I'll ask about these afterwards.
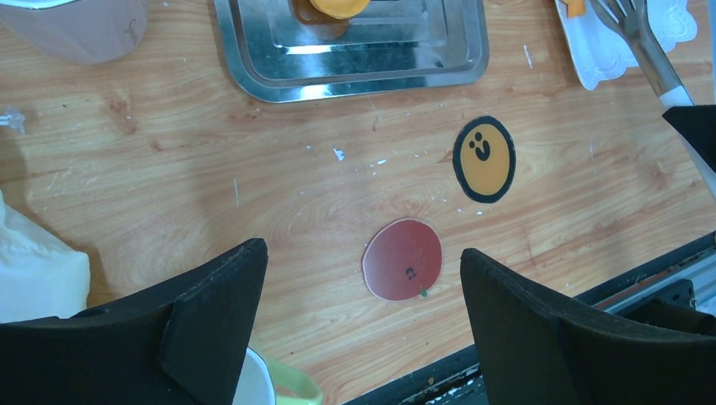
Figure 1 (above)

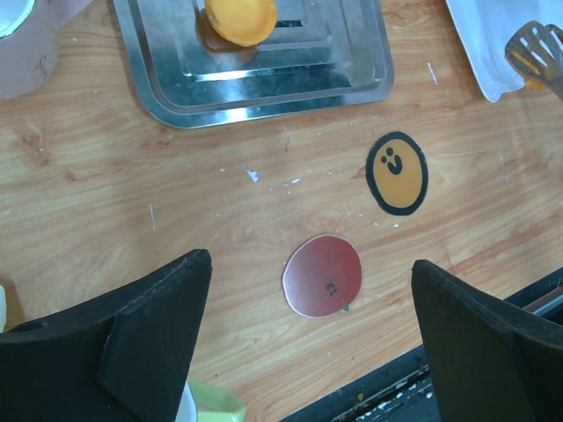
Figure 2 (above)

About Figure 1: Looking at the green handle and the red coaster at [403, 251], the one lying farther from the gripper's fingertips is the red coaster.
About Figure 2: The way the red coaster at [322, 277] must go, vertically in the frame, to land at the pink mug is up.
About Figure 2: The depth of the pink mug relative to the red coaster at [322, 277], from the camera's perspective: closer.
